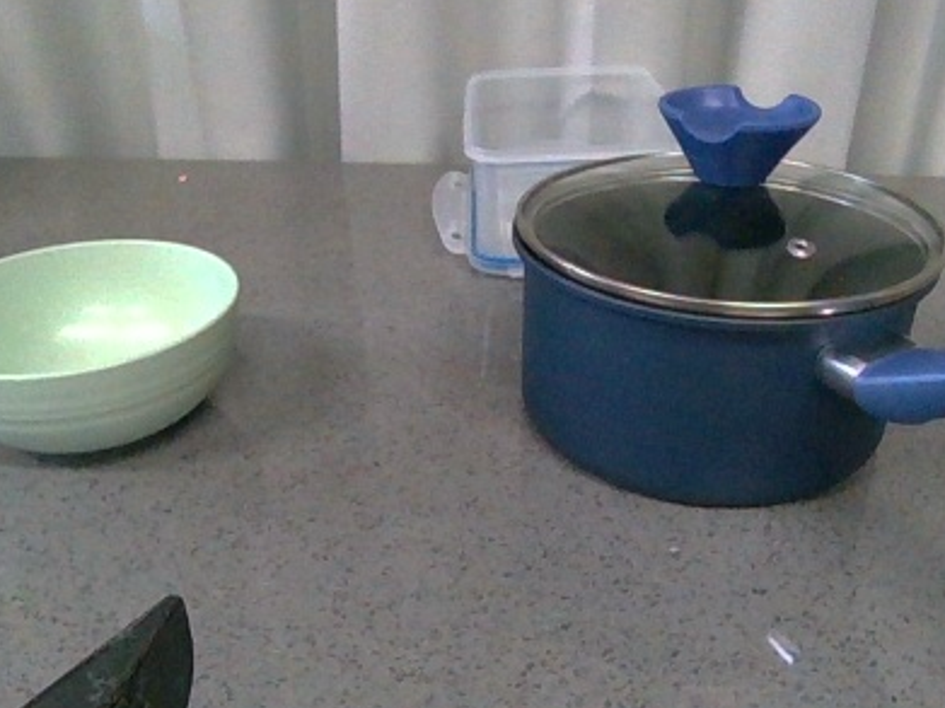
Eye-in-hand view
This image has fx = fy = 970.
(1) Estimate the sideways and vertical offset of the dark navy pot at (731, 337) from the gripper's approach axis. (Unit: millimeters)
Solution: 75 millimetres to the right, 76 millimetres down
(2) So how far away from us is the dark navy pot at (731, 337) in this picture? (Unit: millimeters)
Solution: about 333 millimetres
